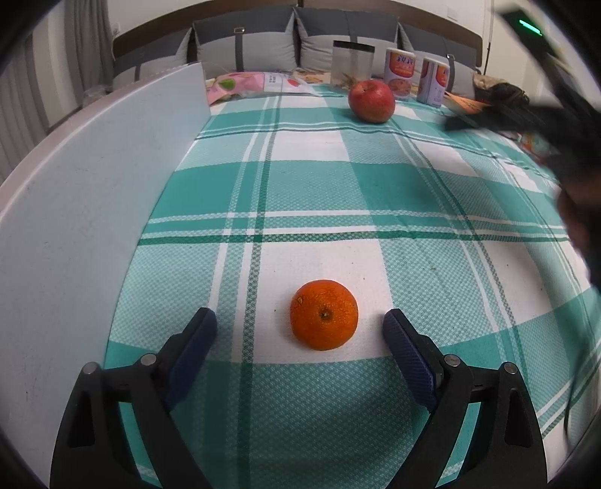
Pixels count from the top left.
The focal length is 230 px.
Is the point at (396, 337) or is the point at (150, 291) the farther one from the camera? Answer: The point at (150, 291).
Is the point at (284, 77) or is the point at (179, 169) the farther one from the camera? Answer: The point at (284, 77).
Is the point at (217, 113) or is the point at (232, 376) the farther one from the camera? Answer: The point at (217, 113).
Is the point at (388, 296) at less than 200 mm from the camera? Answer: Yes.
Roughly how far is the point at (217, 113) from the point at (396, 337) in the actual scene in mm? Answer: 396 mm.
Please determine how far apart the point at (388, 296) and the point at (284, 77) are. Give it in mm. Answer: 449 mm.
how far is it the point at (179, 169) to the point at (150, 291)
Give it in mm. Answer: 146 mm.
